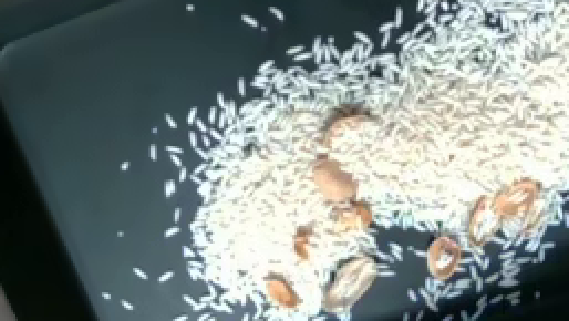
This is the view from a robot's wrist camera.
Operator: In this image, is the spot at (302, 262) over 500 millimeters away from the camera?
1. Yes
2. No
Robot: 2
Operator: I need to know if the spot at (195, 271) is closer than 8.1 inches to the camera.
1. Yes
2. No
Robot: 2
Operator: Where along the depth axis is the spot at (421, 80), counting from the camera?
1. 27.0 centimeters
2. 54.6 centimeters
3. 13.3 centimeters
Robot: 1
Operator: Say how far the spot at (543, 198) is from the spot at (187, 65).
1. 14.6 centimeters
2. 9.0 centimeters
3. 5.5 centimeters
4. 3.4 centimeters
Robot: 1
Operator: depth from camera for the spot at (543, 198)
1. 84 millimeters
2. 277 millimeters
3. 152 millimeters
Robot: 2
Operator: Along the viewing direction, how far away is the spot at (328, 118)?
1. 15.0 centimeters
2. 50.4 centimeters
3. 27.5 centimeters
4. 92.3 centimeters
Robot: 3
